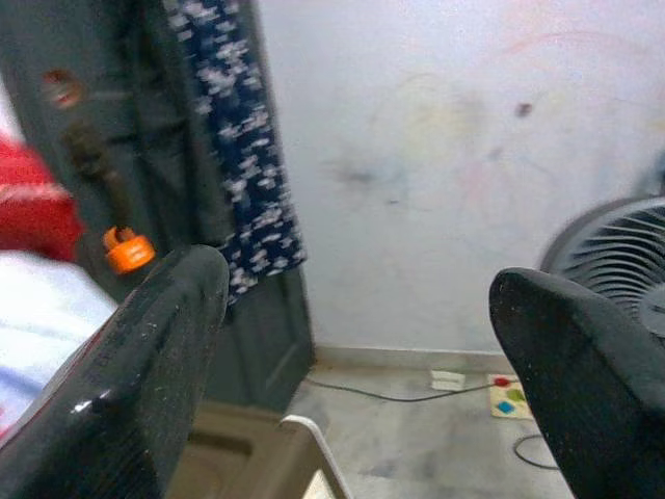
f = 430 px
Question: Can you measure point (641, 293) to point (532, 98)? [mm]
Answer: Around 804 mm.

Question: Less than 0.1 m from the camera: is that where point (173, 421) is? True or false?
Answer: True.

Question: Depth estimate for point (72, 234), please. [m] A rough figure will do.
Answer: Around 0.41 m.

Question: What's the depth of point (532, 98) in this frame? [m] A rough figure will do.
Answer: Around 1.13 m.

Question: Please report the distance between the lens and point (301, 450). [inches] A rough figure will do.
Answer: Around 13 in.

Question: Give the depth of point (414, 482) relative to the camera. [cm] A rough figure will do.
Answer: Around 104 cm.

